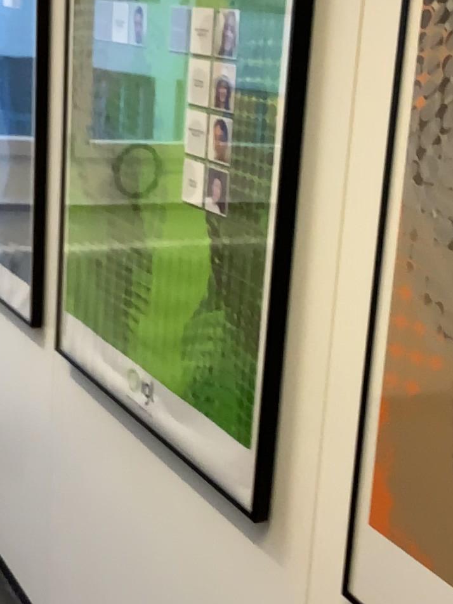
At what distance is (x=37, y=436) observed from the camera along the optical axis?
2.70 metres

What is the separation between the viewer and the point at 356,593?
56.3 inches

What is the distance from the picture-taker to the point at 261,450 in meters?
1.67

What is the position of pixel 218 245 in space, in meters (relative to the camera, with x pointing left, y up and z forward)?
(0.01, 0.09, 1.69)

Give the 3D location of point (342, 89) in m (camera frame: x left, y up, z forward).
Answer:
(-0.16, 0.29, 1.39)

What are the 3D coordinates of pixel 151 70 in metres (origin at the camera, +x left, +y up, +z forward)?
(0.14, 0.42, 1.86)

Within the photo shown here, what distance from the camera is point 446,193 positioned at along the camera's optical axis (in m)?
1.19

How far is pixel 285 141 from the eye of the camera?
1.49m

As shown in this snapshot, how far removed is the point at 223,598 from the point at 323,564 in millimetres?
370

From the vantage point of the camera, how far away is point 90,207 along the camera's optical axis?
7.28 ft

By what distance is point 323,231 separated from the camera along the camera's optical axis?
1.45 m

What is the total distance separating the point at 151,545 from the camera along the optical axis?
210 cm

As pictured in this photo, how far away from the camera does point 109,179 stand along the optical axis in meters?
2.13
